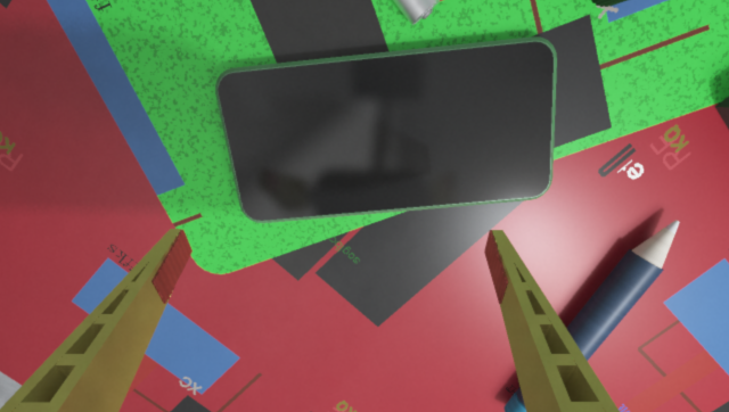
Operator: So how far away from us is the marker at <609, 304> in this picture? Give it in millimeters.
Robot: roughly 182 millimeters
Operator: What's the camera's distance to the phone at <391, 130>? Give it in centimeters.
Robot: roughly 17.0 centimeters
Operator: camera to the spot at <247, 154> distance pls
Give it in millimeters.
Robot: roughly 177 millimeters
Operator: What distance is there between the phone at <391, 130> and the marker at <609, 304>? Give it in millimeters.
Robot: roughly 132 millimeters
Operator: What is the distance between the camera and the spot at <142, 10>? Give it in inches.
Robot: roughly 6.7 inches
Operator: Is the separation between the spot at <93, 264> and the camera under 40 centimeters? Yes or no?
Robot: yes
